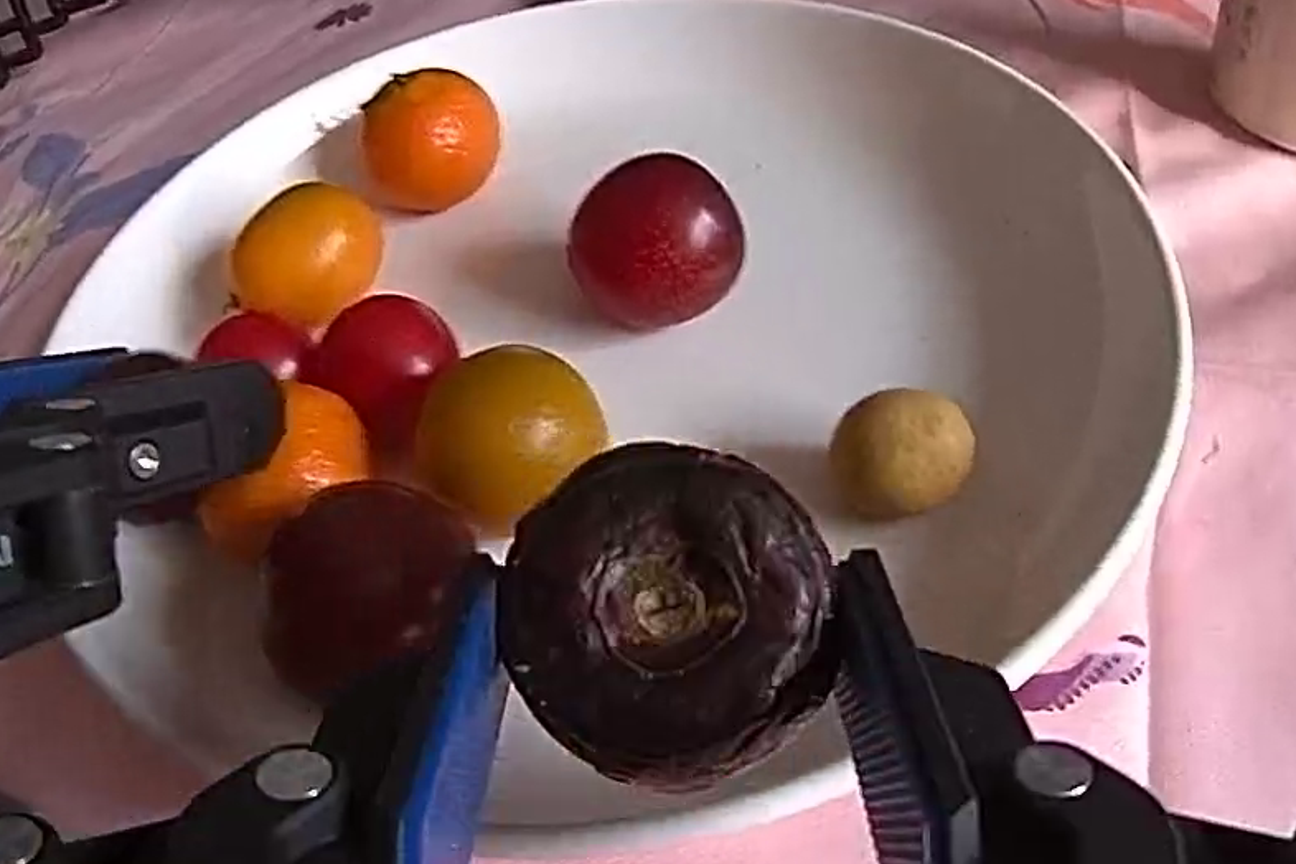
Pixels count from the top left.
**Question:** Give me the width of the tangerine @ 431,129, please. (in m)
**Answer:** Just about 0.037 meters.

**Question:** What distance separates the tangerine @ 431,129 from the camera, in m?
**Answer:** I'd estimate 0.258 meters.

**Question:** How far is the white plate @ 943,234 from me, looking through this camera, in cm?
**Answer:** I'd say 24.5 centimeters.

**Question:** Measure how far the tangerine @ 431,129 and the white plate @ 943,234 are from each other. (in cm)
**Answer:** I'd say 13.4 centimeters.

